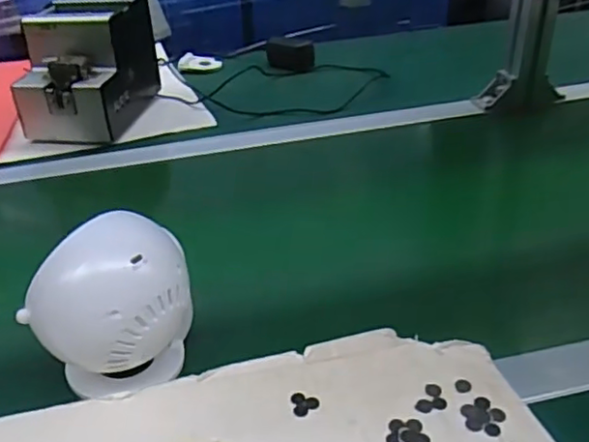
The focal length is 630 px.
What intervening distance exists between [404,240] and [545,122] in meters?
0.402

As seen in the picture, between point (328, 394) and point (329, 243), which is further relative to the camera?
point (329, 243)

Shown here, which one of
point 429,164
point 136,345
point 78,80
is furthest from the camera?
point 429,164

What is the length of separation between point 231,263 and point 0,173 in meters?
0.580

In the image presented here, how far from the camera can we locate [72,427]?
40.3cm

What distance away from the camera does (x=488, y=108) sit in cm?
85.1

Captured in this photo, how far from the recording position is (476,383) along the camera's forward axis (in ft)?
1.426

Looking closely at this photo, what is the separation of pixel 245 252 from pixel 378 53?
1.505ft

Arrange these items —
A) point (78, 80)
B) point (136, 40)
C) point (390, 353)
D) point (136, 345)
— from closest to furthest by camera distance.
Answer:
1. point (136, 345)
2. point (390, 353)
3. point (78, 80)
4. point (136, 40)

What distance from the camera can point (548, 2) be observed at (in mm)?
802

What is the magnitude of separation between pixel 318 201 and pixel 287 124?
0.441m

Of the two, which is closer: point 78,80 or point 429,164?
point 78,80

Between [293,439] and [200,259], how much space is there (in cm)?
86.8

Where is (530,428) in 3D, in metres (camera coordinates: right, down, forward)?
(0.147, 0.130, 0.407)

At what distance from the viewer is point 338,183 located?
1.256 meters

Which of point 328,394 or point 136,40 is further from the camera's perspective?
point 136,40

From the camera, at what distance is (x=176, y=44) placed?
116.9cm

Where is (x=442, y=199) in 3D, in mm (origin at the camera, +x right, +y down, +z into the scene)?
(274, -40, 1202)

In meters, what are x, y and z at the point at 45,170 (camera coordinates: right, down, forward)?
(-0.308, -0.063, 0.760)

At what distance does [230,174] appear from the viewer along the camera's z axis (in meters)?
1.255

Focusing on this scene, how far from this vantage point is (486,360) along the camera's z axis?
45.1 centimetres

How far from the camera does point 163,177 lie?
1.214 m

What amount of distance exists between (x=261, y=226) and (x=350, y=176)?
20.2 centimetres
